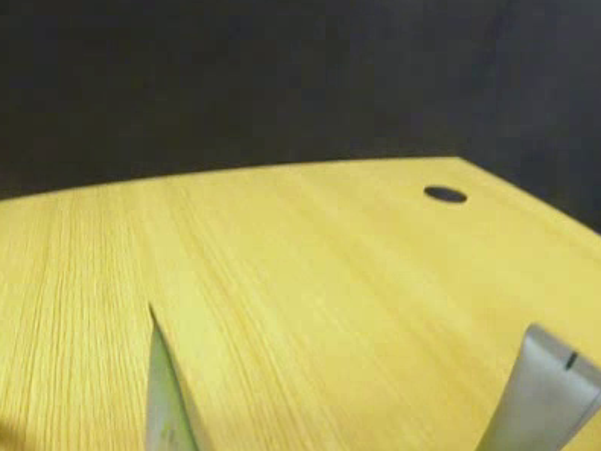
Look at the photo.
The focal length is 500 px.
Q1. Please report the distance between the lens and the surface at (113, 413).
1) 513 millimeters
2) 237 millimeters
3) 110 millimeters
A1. 2

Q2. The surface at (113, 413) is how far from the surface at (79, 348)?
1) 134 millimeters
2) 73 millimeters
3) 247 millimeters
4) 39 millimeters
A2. 2

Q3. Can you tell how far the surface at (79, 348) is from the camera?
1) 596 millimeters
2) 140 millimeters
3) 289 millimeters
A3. 3

